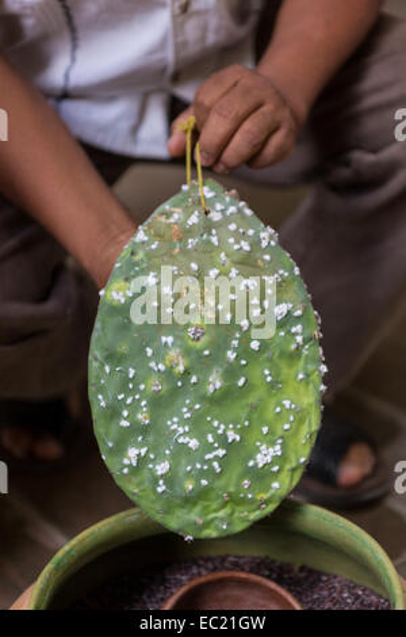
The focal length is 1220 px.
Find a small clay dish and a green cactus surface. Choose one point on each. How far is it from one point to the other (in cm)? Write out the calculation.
Small clay dish: at (232, 594), depth ≈ 115.7 cm
Green cactus surface: at (206, 370), depth ≈ 103.3 cm
Difference in the image plane ≈ 21.8 cm
Depth difference = 115.7 - 103.3 = 12.4 cm
Distance = √(difference in the image plane² + depth difference²) = √(21.8² + 12.4²) = 25.1 cm
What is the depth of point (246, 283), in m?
1.029
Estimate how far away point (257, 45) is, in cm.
153.5
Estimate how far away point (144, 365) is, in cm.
103.5
